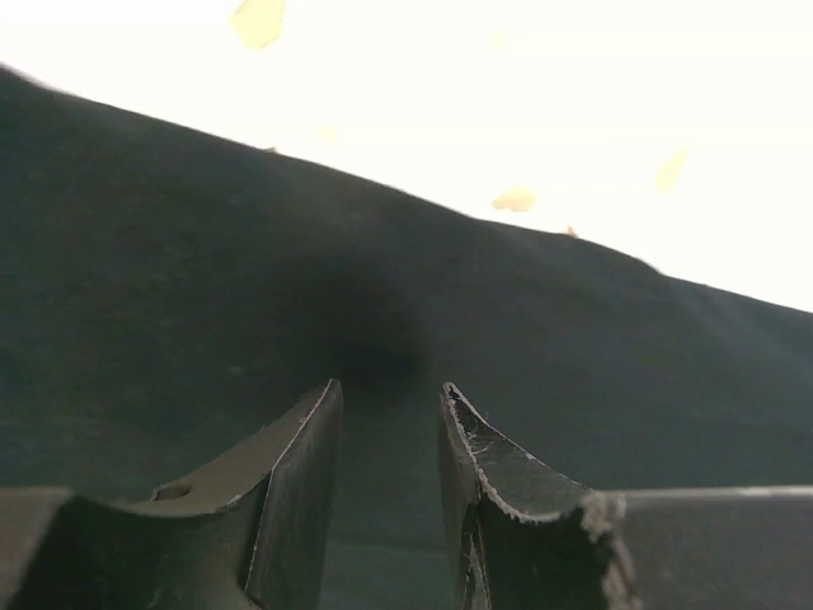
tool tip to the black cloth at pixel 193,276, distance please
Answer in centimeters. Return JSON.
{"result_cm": 6.8}

